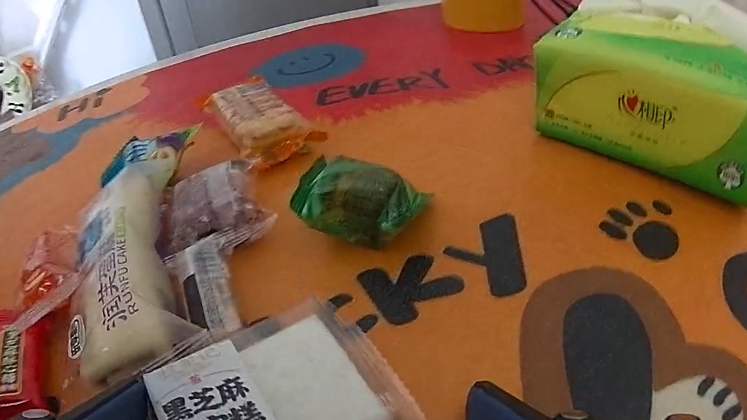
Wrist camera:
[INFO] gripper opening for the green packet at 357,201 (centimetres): 3.3
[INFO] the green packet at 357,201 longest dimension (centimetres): 4.9
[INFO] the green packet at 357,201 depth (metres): 0.201
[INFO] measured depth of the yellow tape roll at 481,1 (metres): 0.385
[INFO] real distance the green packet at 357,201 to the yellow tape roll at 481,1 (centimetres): 30.5
